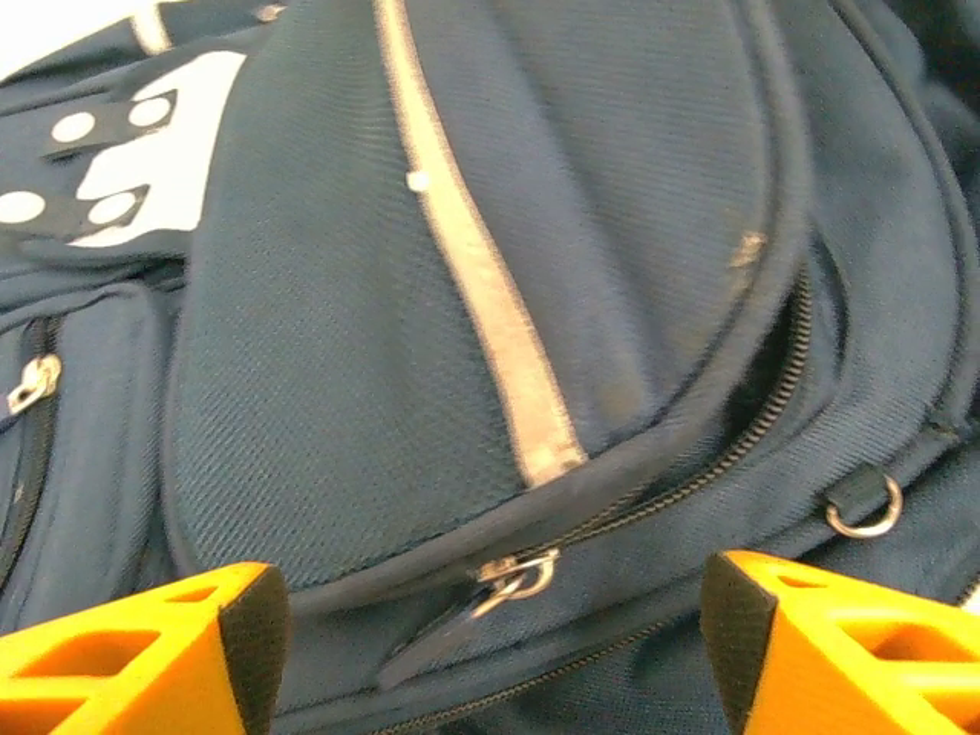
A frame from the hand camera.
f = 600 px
Before grasping, the arm should get the dark zipper @ (42, 333) into the image centre. Should the camera yaw right or left?
left
Suppose a toy car drives from the dark zipper @ (42, 333) straight to the photo's left side. Does it have to cross the middle of the photo?
no
